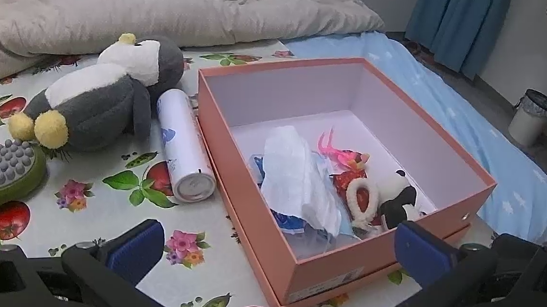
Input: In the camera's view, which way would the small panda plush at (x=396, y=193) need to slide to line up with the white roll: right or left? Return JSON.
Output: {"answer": "left"}
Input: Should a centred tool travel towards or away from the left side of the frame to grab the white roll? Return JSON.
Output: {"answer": "towards"}
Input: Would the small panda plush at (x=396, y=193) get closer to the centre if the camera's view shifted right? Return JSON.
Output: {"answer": "yes"}
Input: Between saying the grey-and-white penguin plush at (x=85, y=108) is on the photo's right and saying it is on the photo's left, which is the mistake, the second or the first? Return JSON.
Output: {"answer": "the first"}
